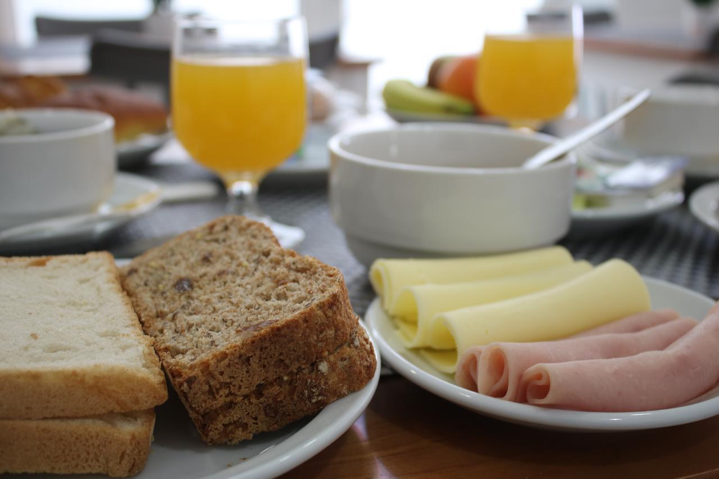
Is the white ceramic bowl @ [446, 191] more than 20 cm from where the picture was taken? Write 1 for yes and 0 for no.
1
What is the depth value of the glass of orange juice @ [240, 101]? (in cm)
about 64.7 cm
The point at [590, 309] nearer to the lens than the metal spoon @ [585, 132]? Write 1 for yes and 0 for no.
1
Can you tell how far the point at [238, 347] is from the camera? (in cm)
about 41.3 cm
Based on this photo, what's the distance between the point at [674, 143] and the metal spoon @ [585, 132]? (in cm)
about 17.3 cm
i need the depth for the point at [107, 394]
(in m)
about 0.405 m
